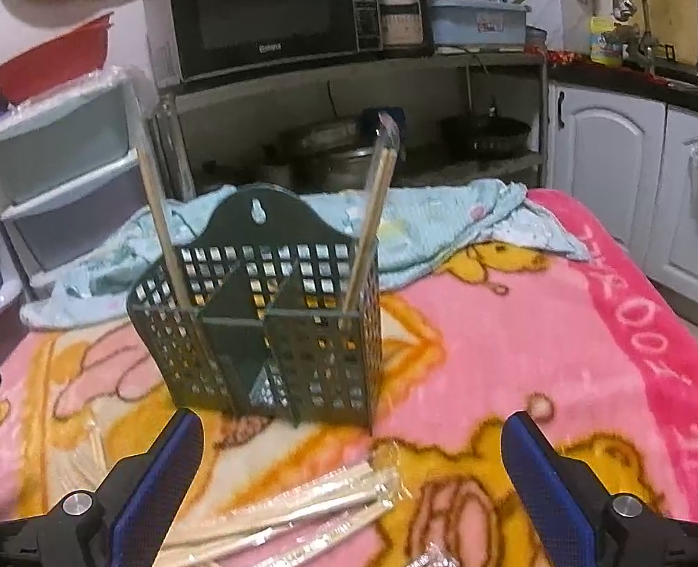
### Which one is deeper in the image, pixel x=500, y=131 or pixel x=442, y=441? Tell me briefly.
Pixel x=500, y=131, by depth.

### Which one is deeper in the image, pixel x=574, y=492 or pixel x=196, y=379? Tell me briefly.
Pixel x=196, y=379, by depth.

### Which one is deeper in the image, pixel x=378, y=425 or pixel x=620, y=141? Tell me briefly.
Pixel x=620, y=141, by depth.

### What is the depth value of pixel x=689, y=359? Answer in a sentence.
Its depth is about 29.6 cm.

